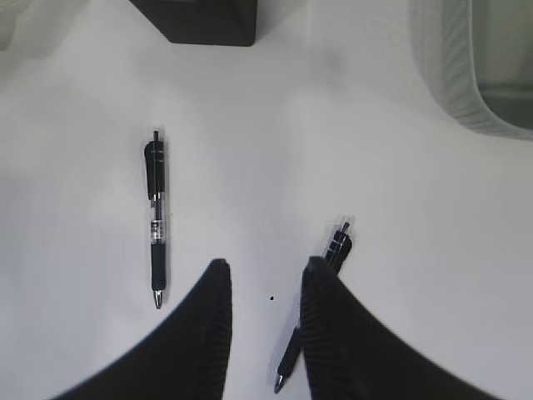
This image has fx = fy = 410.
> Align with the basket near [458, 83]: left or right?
Looks like right.
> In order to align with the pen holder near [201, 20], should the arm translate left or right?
Left, judging by the image.
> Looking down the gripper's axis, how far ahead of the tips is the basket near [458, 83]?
15.6 cm along the approach axis.
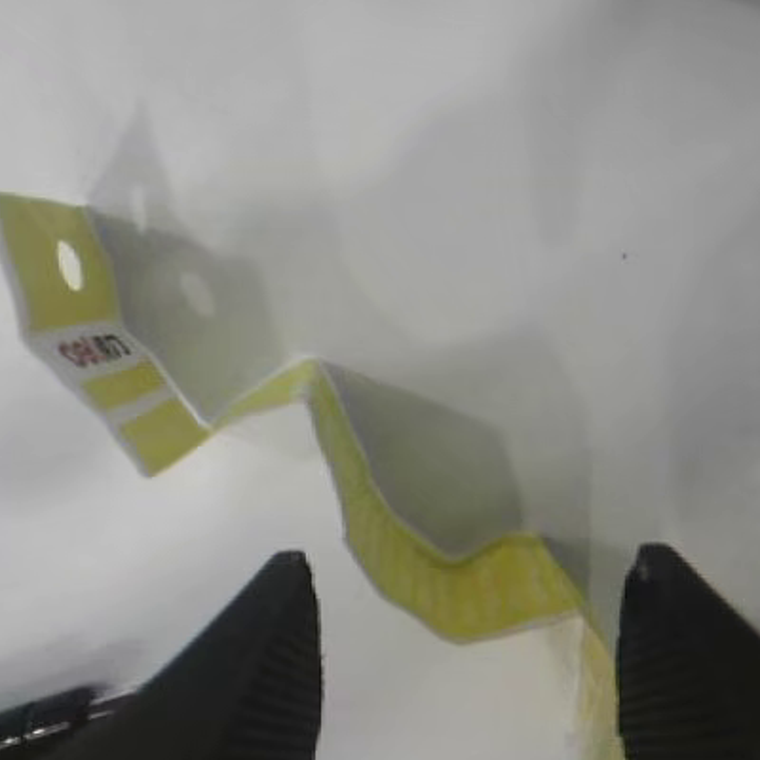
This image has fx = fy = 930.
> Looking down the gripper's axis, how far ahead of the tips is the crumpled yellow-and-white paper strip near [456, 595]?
2.5 cm along the approach axis.
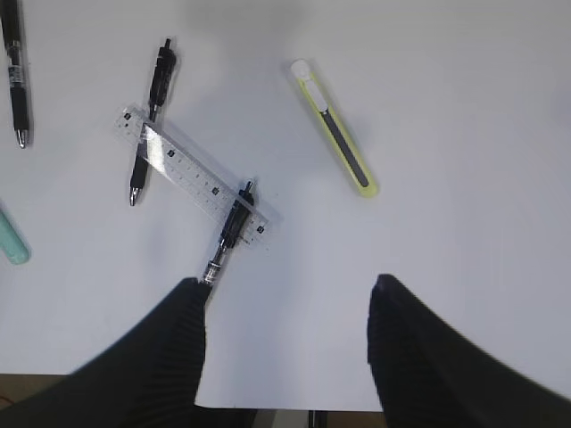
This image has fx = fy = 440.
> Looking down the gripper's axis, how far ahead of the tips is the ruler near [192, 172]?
24.6 cm along the approach axis.
